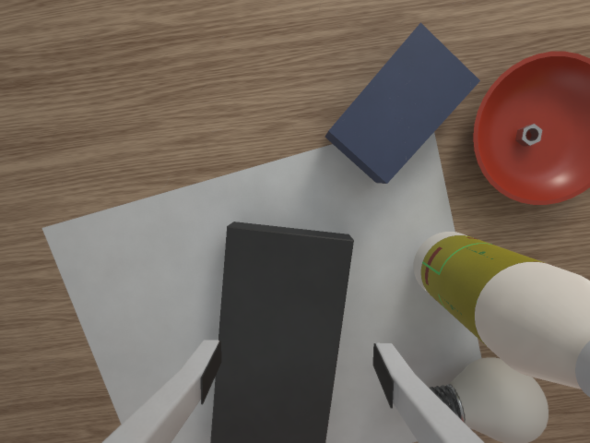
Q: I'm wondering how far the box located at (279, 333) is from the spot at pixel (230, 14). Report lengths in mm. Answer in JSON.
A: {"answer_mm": 231}
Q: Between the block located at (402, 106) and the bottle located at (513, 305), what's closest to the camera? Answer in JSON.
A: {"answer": "bottle"}
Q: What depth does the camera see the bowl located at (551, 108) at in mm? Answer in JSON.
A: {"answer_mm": 215}
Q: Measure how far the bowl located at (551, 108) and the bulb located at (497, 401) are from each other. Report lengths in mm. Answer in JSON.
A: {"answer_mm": 207}
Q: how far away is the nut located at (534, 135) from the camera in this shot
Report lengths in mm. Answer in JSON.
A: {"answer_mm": 215}
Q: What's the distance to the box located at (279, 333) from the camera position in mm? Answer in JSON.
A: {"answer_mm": 222}
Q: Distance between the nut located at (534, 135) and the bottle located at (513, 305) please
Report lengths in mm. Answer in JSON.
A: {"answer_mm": 148}
